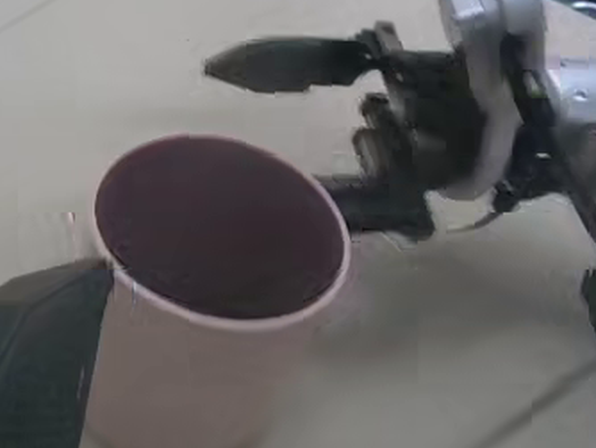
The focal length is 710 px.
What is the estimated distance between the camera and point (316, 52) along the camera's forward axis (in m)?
0.32

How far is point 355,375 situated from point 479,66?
5.14 inches

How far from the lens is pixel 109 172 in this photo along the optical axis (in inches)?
8.31

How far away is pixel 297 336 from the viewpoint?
8.14 inches

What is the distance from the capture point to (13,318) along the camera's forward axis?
0.07 meters

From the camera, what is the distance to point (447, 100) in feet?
0.97

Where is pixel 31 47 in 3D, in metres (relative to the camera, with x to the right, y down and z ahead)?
(-0.147, -0.097, 0.391)

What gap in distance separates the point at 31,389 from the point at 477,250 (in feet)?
1.00

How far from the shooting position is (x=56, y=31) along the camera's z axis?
0.41 meters

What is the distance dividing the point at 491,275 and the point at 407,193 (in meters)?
0.08

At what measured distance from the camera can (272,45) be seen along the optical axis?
31.5cm

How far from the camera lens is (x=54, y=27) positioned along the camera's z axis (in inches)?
16.07

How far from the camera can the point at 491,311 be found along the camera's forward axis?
1.078ft

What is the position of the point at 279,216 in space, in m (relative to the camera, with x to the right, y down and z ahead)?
(-0.007, -0.002, 0.247)

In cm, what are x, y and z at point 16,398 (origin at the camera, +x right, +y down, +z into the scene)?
(-2.7, 1.7, 6.8)
